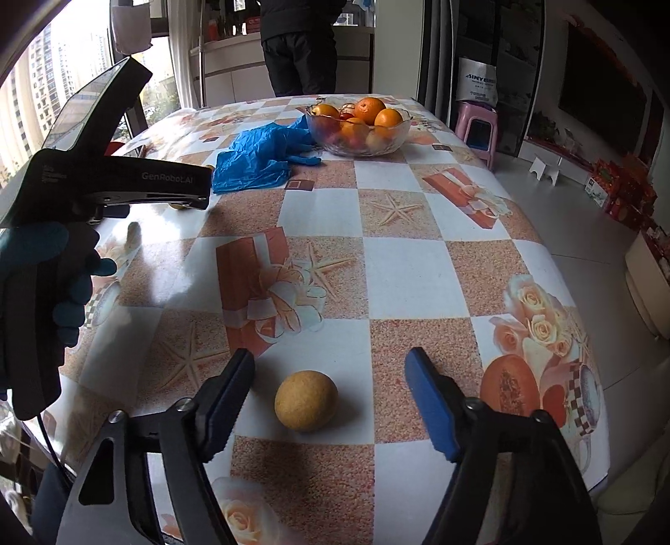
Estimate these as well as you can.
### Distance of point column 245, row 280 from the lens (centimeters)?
15.5 cm

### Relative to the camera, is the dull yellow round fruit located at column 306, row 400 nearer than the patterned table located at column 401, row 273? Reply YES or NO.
YES

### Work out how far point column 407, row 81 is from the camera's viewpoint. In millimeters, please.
1079 mm

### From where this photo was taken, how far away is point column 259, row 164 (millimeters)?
221 mm

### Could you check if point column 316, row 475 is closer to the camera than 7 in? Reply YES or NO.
YES

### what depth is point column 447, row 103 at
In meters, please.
1.124 m

